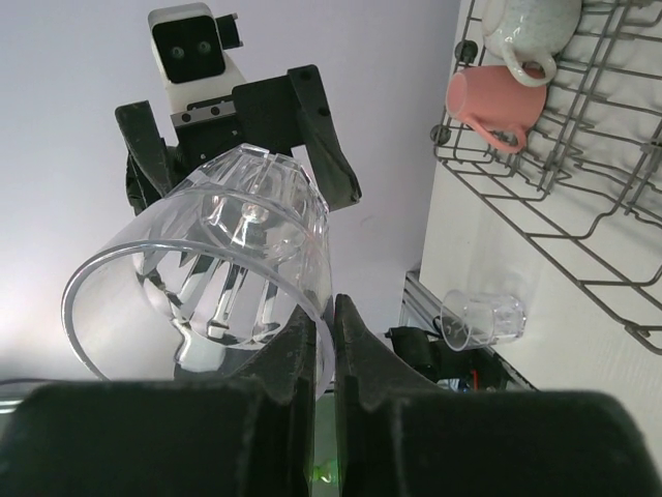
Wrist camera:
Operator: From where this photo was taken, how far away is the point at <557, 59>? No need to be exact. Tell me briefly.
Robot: Along the camera's viewing axis, the point at <557, 59> is 50 cm out.
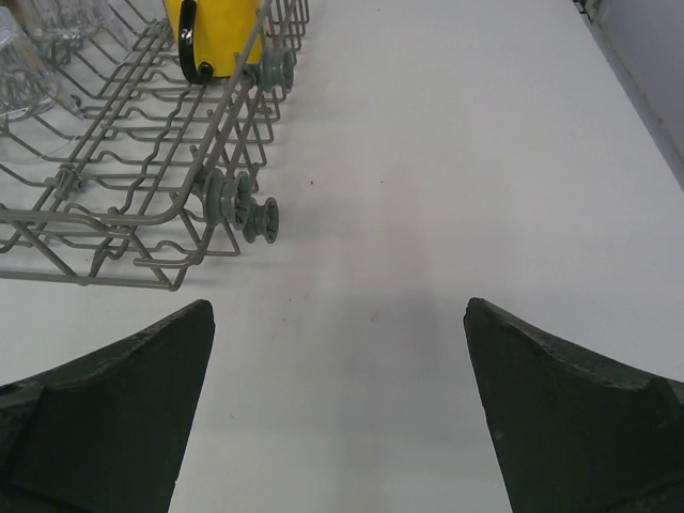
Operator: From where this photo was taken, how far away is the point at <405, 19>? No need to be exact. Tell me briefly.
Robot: Along the camera's viewing axis, the point at <405, 19> is 47 cm out.
